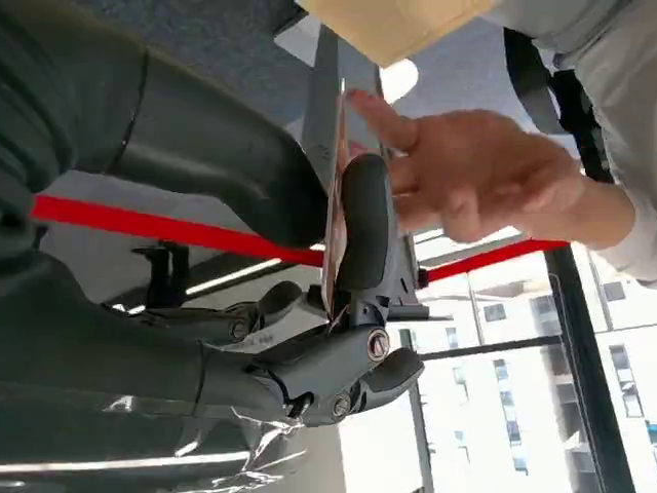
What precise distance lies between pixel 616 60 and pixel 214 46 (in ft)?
4.148

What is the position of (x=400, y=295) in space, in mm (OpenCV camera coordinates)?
(204, 137, 1246)

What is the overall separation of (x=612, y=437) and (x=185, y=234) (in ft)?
9.422

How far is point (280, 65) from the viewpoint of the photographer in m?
1.662

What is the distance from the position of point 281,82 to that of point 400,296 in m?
1.025

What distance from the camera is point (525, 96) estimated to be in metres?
0.816

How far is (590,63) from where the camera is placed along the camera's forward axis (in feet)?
2.416

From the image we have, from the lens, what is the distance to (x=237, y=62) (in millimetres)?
1625

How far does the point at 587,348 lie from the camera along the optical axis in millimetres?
2777

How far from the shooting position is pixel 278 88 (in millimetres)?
1806

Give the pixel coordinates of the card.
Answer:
(334, 222)

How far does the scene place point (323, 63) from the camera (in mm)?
1370

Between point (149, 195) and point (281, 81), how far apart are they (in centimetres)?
134.9

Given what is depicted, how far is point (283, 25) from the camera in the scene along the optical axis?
1.469 m

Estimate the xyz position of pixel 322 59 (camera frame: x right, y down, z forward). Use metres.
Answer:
(-0.017, -0.580, 1.377)
